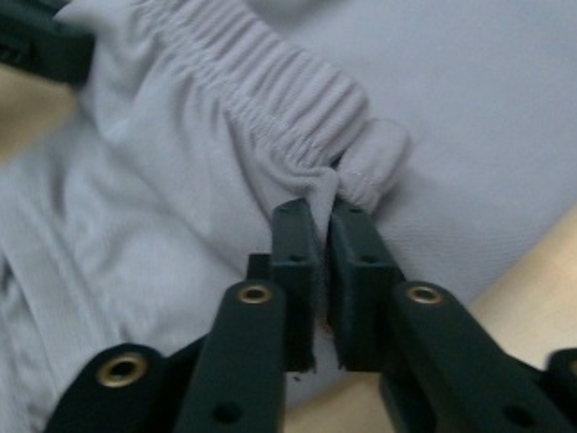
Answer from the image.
Query: What's the distance to the waistband at (273, 76) from the camera position? I need it in centimetres. Answer in a sentence.
Result: The estimated depth of the waistband at (273, 76) from the camera is 10.7 centimetres.
Query: Depth order question: does point (462, 166) come after point (428, 316) going away from the camera?
Result: yep
Query: Which of point (267, 332) and point (85, 51) is at the front, depth-wise? Answer in a sentence.
Result: Of point (267, 332) and point (85, 51), nearest the camera position is point (267, 332).
Query: Find how much deeper point (502, 157) is than point (91, 51) in this image. I need it in centimetres. Answer in a sentence.
Result: The depth of point (502, 157) exceeds that of point (91, 51) by 3.1 centimetres.
Query: Please estimate how far point (91, 51) lies from the waistband at (273, 76). I need it in centimetres. Answer in a sentence.
Result: The straight-line distance between point (91, 51) and the waistband at (273, 76) is 6.5 centimetres.
